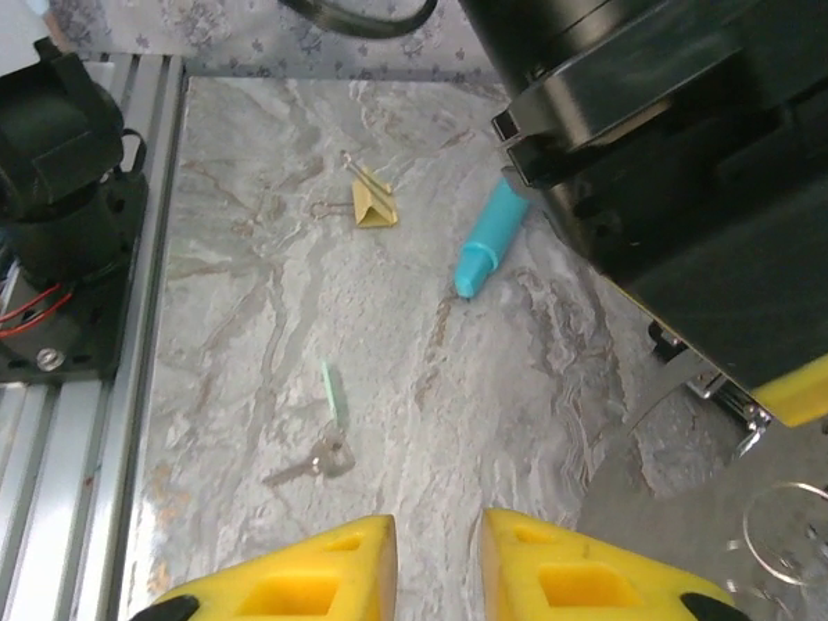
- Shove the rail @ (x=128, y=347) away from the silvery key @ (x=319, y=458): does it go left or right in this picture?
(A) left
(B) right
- A
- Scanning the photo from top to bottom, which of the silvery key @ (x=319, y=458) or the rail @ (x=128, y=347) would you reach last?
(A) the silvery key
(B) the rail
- A
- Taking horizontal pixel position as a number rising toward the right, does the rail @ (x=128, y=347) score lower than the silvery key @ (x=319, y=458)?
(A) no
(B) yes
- B
